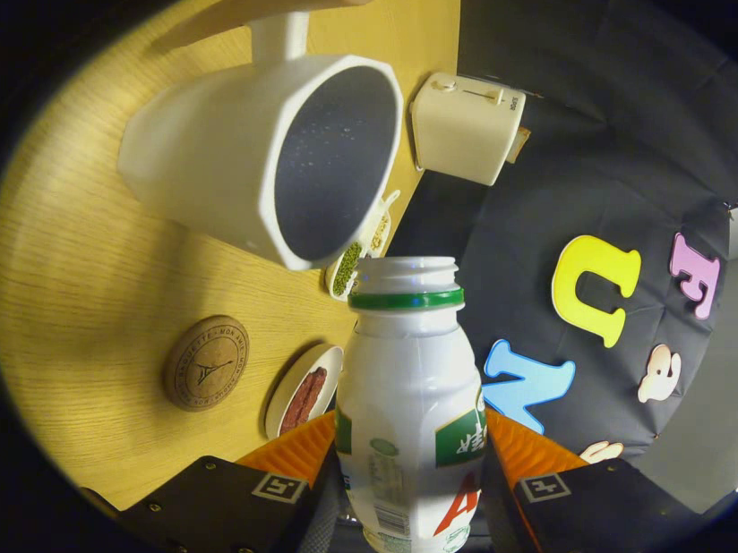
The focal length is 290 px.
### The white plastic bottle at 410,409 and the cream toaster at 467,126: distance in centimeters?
39.6 centimetres

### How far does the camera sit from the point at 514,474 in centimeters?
6.7 centimetres

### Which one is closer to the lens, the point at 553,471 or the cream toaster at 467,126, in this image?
The point at 553,471

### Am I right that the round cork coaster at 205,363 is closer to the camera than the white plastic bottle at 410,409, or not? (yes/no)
No

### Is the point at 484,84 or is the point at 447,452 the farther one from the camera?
The point at 484,84

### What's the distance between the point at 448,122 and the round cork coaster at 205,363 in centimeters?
41.7 centimetres

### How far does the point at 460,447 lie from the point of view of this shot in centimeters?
8.0 centimetres

